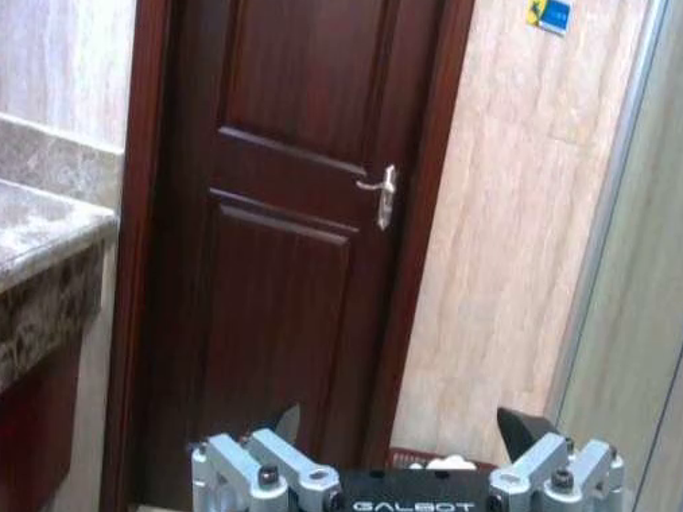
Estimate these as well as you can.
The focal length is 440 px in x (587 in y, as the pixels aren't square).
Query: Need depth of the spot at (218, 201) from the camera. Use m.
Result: About 1.36 meters.
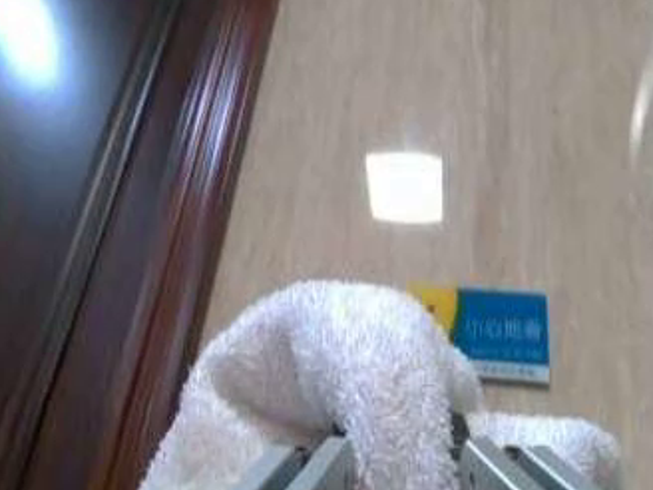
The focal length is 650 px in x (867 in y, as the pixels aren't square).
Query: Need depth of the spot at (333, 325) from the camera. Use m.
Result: About 0.22 meters.
